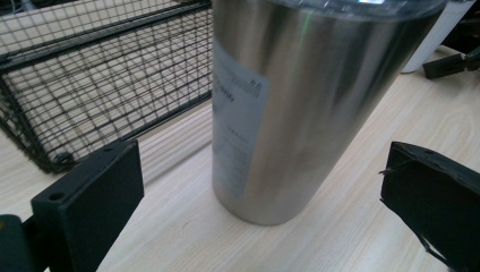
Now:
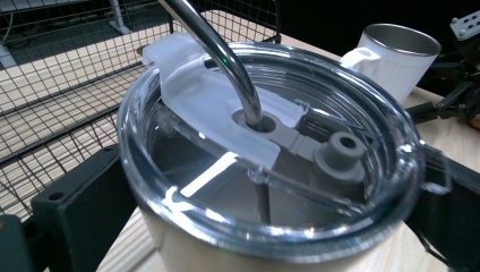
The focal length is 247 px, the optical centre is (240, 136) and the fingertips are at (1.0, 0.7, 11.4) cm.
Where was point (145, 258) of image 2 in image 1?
[188, 157]
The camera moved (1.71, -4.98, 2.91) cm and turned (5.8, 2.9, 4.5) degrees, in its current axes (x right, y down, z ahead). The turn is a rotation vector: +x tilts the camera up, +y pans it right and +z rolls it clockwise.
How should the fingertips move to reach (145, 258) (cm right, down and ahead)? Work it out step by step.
Same point in image 1: (188, 157)
Lens distortion: small
Corrected for the turn = (188, 157) rotated by (-5.8, -2.9, -4.5) degrees = (177, 188)
Parallax in y = 188 - 258 = -70 px
Pixels from centre = 188 - 136 = 52 px
Depth = (focal length × move down - pixels from centre × move ahead) / parallax = (247 × (-4.98) - 52 × 2.91) / (-70) = (-1230.06 - 151.32) / (-70) = -1381.38 / (-70) = 19.7 cm
Right of the camera ≈ -7.6 cm
Down from the camera ≈ 9.9 cm
From the fingertips = (right, down, depth) - fingertips = (-7.6, 9.9, 19.7) - (1.0, 0.7, 11.4) = (-8.6, 9.2, 8.3) cm
Between the fingers? no
